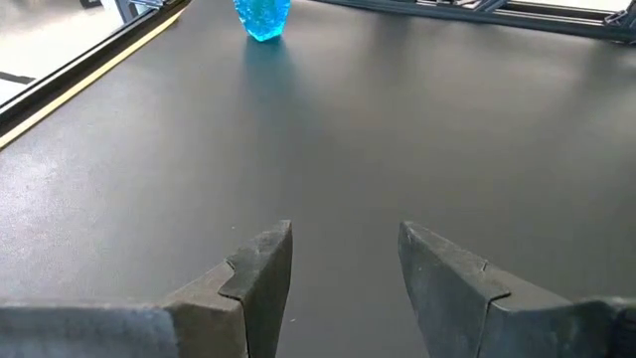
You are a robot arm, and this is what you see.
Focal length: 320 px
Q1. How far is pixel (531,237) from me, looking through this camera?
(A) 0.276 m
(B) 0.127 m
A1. (A)

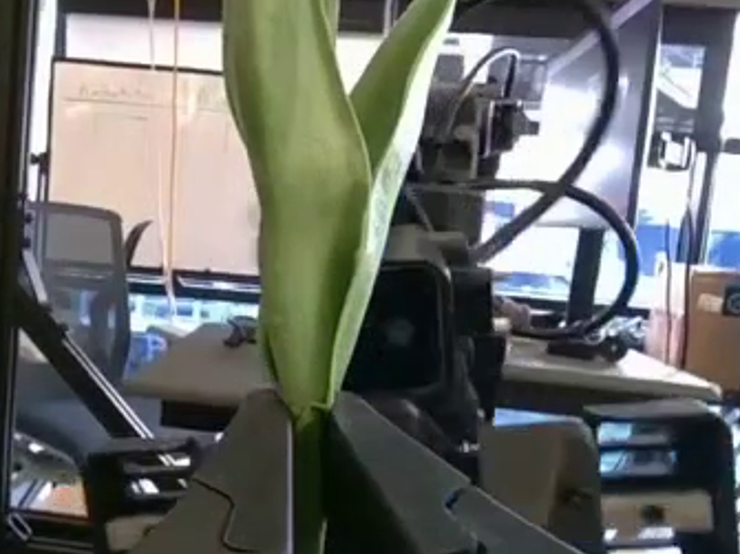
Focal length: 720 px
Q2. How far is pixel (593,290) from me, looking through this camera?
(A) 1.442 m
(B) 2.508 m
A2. (A)

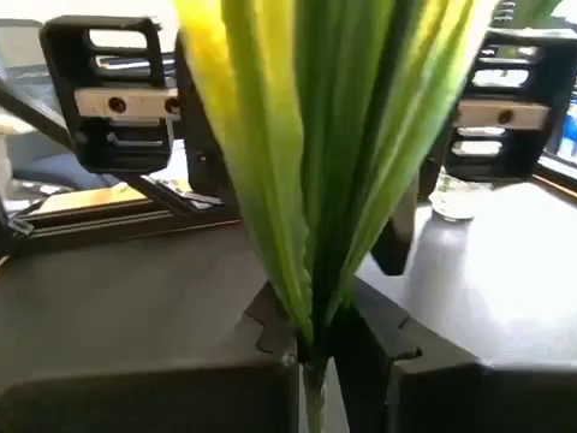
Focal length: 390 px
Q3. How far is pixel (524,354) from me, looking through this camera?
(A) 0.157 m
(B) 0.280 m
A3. (B)

